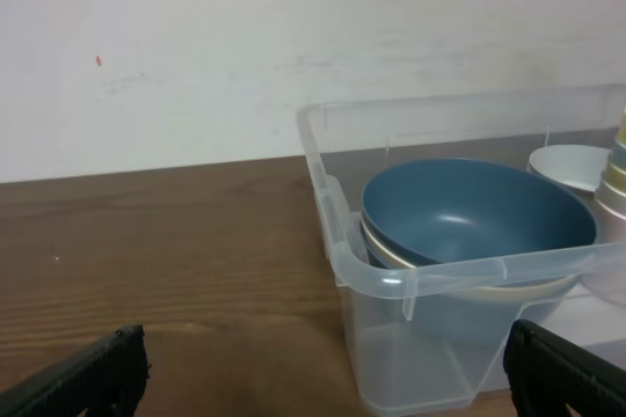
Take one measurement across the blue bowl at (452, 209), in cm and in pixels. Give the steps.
Physical size: about 16.4 cm
Edge pixels: (363, 219), (574, 195)
Size in pixels = sqrt((574 - 363)^2 + (219 - 195)^2) = 212 px
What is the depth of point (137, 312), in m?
0.34
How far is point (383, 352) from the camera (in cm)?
20.8
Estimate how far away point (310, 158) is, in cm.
27.5
